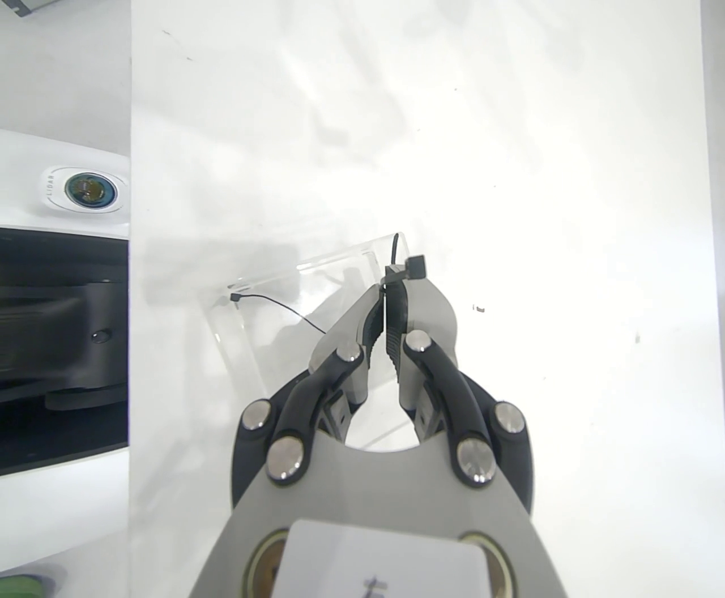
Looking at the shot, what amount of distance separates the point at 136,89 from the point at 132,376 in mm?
140

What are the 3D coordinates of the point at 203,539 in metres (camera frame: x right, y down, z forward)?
(-0.091, 0.131, 0.127)

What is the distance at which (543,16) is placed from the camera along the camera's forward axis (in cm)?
23.2

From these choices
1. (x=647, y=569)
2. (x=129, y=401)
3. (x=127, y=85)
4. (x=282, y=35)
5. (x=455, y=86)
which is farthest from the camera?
(x=127, y=85)

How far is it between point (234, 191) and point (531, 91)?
0.845 ft

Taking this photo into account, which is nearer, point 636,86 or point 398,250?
point 398,250

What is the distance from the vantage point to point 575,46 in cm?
24.6

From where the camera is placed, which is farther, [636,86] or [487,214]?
[636,86]

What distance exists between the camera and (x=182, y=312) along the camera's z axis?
128mm

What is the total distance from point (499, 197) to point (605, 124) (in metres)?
0.167

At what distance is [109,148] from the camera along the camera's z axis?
640 mm

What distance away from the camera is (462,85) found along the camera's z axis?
19.8cm

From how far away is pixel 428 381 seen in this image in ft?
0.254

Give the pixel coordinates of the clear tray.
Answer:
[340,257]

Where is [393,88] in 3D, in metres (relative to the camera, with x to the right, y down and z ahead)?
(0.007, -0.134, 0.177)

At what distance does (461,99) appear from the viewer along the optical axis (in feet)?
0.646

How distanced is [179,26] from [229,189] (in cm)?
8.7

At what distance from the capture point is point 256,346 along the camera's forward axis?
139mm

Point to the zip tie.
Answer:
(404, 271)
